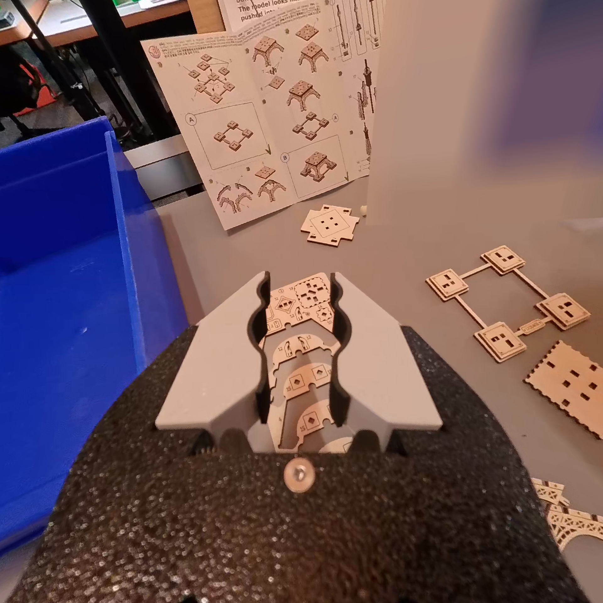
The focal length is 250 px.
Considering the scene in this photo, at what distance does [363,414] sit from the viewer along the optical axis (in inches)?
2.65

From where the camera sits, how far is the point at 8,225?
0.864ft

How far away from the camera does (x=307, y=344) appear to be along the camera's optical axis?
0.208 meters

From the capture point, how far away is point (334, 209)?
0.940 ft

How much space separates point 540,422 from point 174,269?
32.9 cm

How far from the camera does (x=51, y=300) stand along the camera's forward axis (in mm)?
262

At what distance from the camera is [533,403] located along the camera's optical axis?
0.171 metres

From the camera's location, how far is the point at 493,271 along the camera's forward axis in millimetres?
226

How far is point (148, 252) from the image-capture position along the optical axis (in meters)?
0.189

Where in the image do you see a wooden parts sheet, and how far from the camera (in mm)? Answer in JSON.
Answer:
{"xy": [308, 381], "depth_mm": 193}

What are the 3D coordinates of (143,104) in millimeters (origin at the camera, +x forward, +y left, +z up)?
(538, 335, 420)

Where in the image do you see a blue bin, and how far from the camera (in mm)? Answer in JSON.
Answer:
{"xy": [65, 261], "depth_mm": 289}

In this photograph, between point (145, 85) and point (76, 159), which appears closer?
point (76, 159)

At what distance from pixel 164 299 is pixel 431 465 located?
0.589 feet

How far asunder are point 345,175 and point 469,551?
32.7cm

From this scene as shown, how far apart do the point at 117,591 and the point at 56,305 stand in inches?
12.40

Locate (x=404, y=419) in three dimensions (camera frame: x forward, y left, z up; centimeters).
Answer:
(6.4, -2.6, -3.0)

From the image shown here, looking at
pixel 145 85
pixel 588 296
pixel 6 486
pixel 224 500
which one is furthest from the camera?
pixel 145 85

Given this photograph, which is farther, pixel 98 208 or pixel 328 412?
pixel 98 208
